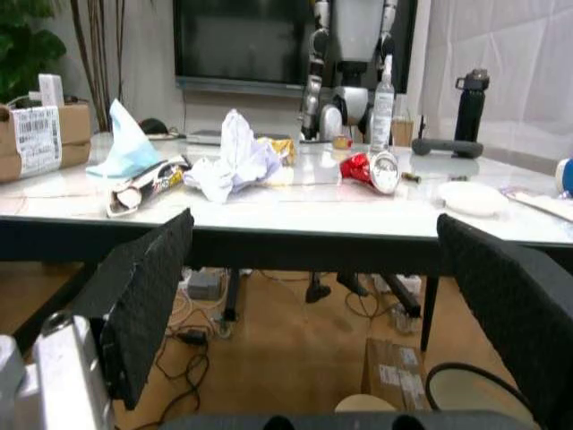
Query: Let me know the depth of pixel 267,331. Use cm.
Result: Approximately 153.2 centimetres.
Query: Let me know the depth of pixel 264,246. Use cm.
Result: Approximately 35.1 centimetres.
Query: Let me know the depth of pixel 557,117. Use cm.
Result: Approximately 135.0 centimetres.
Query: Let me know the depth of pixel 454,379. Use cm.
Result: Approximately 73.5 centimetres.
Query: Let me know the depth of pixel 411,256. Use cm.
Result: Approximately 36.1 centimetres.
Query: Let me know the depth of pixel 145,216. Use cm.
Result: Approximately 35.2 centimetres.
